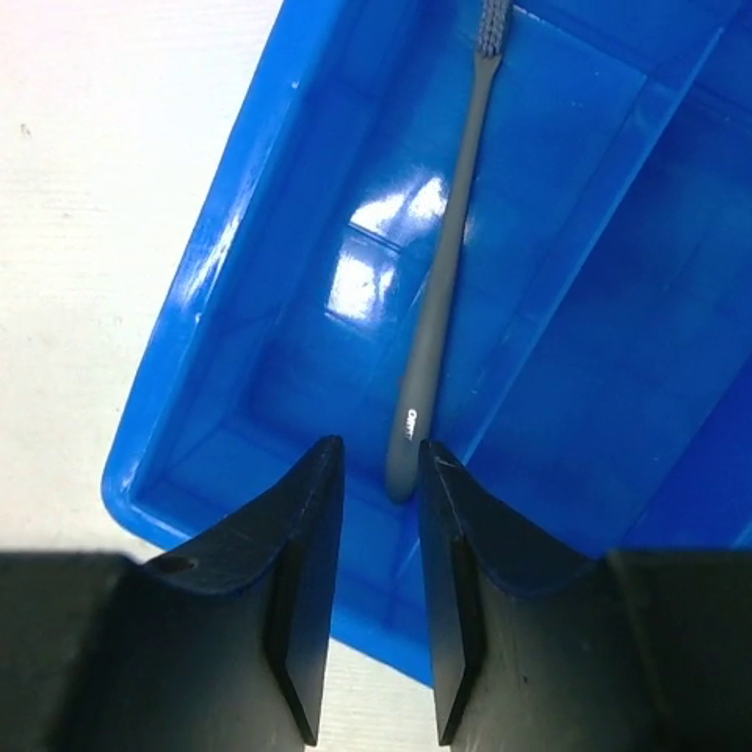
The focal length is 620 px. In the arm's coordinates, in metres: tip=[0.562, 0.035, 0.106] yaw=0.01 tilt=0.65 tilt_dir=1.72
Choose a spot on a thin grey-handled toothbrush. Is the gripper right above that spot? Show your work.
Thin grey-handled toothbrush: pixel (415, 406)
Spot straight below the gripper: (405, 371)
Offset right in the picture ≈ 0.005 m
Offset up in the picture ≈ -0.013 m
Picture right, in the arm's axes = (cos(yaw), sin(yaw)) = (cos(0.01), sin(0.01)) = (1.000, 0.010)
Picture up, in the arm's axes = (-sin(yaw), cos(yaw)) = (-0.010, 1.000)
Move = offset right × picture right + offset up × picture up = 0.005 × (1.000, 0.010) + (-0.013) × (-0.010, 1.000) = (0.005, -0.013) m
Goal = tip + move = (0.562, 0.035) + (0.005, -0.013) = (0.567, 0.022) m
Distance to move = √(0.005² + (-0.013)²) = 0.014 m
Lined up (within 0.02 m)? 0.014 < 0.02, so yes
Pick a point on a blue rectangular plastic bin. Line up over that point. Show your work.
Blue rectangular plastic bin: pixel (669, 375)
Spot straight below the gripper: (405, 371)
Offset right in the picture ≈ 0.099 m
Offset up in the picture ≈ 0.000 m
Picture right, in the arm's axes = (cos(yaw), sin(yaw)) = (cos(0.01), sin(0.01)) = (1.000, 0.010)
Picture up, in the arm's axes = (-sin(yaw), cos(yaw)) = (-0.010, 1.000)
Move = offset right × picture right + offset up × picture up = 0.099 × (1.000, 0.010) + 0.000 × (-0.010, 1.000) = (0.099, 0.001) m
Goal = tip + move = (0.562, 0.035) + (0.099, 0.001) = (0.661, 0.036) m
Distance to move = √(0.099² + 0.001²) = 0.099 m
Lined up before the move (within 0.02 m)? 0.099 ≥ 0.02, so no
